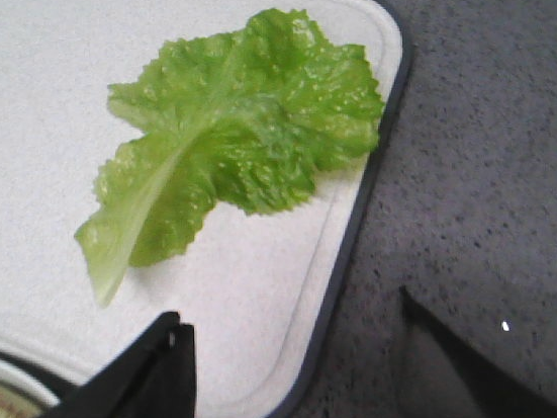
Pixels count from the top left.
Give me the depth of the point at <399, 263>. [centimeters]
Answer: 23.0 cm
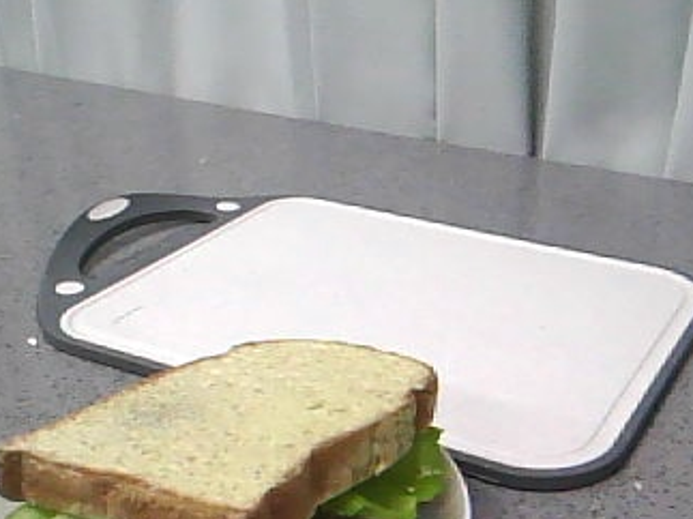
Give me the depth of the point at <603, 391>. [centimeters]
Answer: 49.3 cm
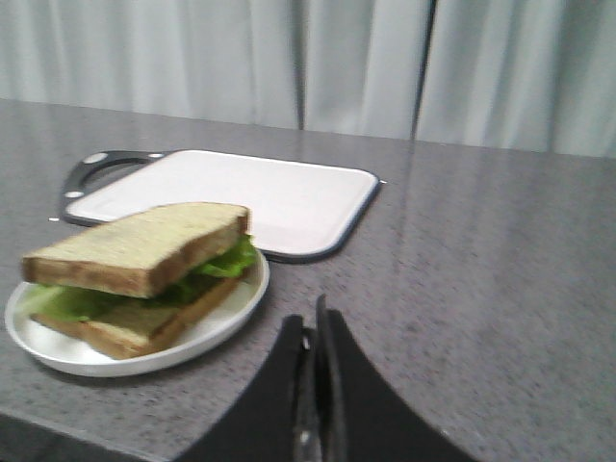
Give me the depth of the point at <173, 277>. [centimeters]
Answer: 29.3 cm
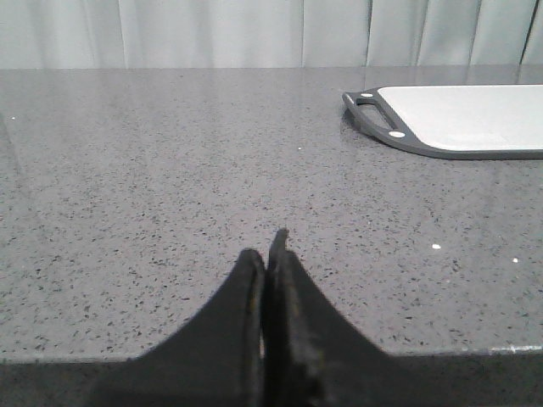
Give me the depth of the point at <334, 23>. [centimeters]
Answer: 70.9 cm
